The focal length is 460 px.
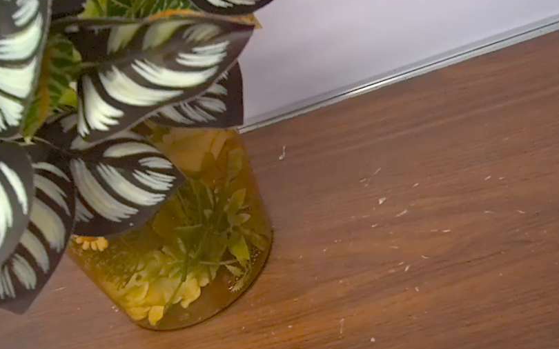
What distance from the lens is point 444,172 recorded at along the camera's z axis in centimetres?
38.2

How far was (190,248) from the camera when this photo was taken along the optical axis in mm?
312

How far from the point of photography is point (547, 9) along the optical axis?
1.635ft

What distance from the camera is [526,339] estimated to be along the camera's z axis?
25.9 centimetres

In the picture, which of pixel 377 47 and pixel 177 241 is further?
pixel 377 47

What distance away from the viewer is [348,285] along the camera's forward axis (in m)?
0.33

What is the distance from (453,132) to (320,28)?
165 millimetres

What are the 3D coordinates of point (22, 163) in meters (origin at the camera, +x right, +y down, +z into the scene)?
(-0.080, -0.003, 0.141)

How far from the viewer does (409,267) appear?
32.1cm

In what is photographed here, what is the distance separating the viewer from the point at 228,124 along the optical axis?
0.18m

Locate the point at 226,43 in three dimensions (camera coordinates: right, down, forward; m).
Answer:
(-0.017, -0.037, 0.150)

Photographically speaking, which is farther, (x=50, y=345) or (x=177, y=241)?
(x=50, y=345)

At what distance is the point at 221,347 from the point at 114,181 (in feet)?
0.58

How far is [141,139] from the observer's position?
0.604 feet

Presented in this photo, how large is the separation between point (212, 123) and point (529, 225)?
0.787ft

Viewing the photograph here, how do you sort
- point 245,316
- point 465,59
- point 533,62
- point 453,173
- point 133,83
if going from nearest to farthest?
point 133,83, point 245,316, point 453,173, point 533,62, point 465,59

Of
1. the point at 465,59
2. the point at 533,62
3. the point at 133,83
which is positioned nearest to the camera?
the point at 133,83

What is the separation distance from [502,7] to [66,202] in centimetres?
46.5

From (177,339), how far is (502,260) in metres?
0.23

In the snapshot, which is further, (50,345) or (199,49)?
(50,345)

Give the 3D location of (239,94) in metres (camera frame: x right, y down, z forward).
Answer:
(-0.016, -0.028, 0.189)

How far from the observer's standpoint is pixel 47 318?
40.8 cm

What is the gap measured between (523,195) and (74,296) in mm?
387
